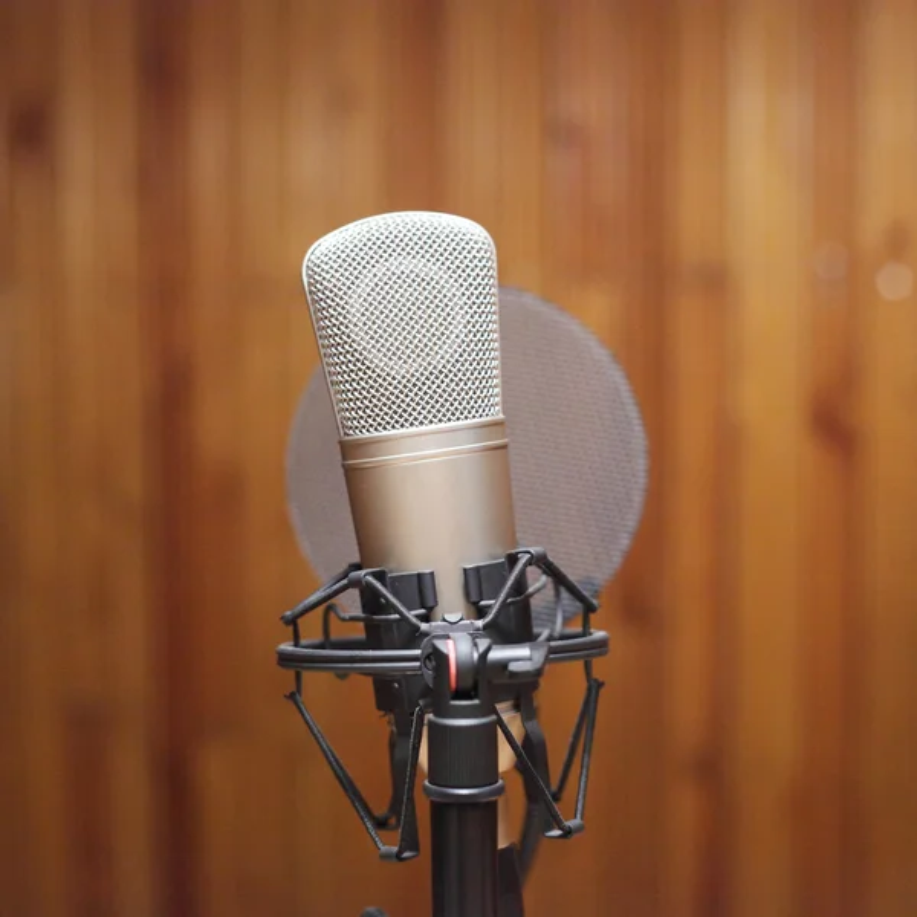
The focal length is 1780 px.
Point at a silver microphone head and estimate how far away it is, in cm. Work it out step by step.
Position in the image: (407, 321)
Edge pixels: (390, 214), (422, 427)
Span in pixels = sqrt((422 - 390)^2 + (427 - 214)^2) = 215 px
Physical span ≈ 6.8 cm
Depth = focal length * physical span / span in pixels = 1780 * 6.8 / 215 = 56.3 cm
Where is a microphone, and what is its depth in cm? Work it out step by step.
Position in the image: (417, 414)
Edge pixels: (395, 213), (505, 845)
Span in pixels = sqrt((505 - 395)^2 + (845 - 213)^2) = 642 px
Physical span ≈ 20.1 cm
Depth = focal length * physical span / span in pixels = 1780 * 20.1 / 642 = 55.7 cm
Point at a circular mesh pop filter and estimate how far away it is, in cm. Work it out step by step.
Position in the image: (544, 453)
Edge pixels: (288, 489), (645, 434)
Span in pixels = sqrt((645 - 288)^2 + (489 - 434)^2) = 361 px
Physical span ≈ 13.6 cm
Depth = focal length * physical span / span in pixels = 1780 * 13.6 / 361 = 67.1 cm
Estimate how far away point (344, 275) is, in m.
0.56
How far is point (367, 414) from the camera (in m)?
0.56
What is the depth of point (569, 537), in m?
0.66
